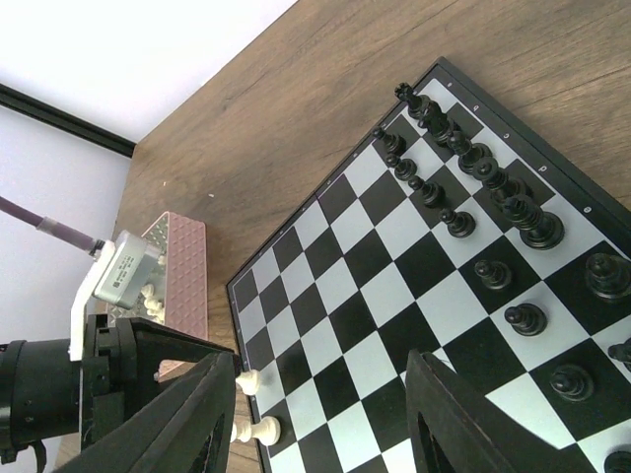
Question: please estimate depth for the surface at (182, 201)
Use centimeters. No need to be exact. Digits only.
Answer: 57

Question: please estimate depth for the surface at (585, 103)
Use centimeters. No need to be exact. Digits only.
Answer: 21

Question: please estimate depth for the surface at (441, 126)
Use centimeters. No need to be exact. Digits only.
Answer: 24

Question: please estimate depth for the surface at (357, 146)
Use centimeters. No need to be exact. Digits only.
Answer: 31

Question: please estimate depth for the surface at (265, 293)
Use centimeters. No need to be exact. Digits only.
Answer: 34

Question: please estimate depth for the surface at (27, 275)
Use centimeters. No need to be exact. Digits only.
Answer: 71

